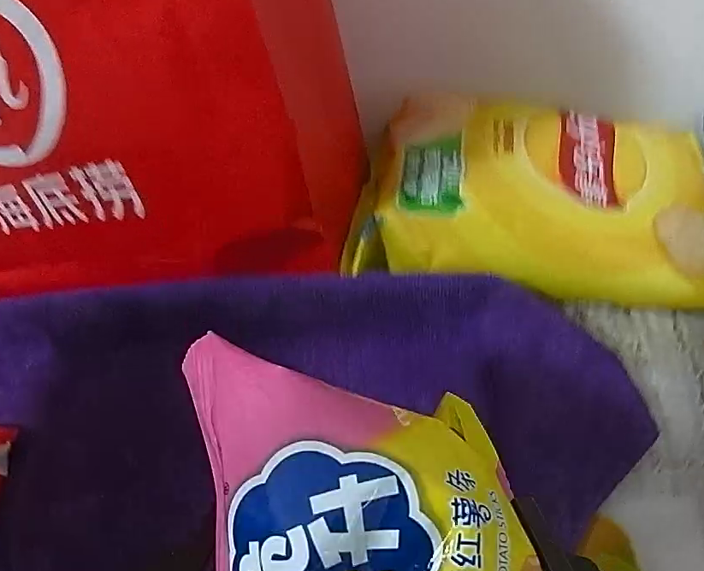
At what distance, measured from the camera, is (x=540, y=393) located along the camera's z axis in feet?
0.562

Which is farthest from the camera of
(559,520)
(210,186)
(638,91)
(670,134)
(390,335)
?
(638,91)

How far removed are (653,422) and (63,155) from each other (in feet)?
0.792

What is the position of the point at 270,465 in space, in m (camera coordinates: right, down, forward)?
(-0.014, 0.030, 0.084)

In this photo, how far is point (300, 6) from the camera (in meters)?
0.173

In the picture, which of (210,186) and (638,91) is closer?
(210,186)

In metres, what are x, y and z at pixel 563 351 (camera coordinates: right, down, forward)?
(0.075, 0.022, 0.177)

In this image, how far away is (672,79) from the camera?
24.7 centimetres

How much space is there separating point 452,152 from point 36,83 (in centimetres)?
17.2

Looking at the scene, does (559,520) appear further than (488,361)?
No

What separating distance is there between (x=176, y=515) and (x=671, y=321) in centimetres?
23.3

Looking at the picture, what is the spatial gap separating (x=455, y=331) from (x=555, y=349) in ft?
0.130

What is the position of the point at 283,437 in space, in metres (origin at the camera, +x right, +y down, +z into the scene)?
(-0.012, 0.026, 0.087)

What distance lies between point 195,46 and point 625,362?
0.662 ft

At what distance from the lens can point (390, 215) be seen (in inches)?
8.53

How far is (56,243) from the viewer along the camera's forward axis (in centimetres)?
21.9

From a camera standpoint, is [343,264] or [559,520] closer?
[559,520]

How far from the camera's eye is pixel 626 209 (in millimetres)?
210

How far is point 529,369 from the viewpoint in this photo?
17.6cm

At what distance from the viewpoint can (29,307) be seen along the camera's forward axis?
0.797ft

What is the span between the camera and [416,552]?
7.4 centimetres

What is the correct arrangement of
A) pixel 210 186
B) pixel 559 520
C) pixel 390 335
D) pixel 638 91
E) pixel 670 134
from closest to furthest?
pixel 559 520, pixel 210 186, pixel 390 335, pixel 670 134, pixel 638 91

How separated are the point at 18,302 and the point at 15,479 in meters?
0.094
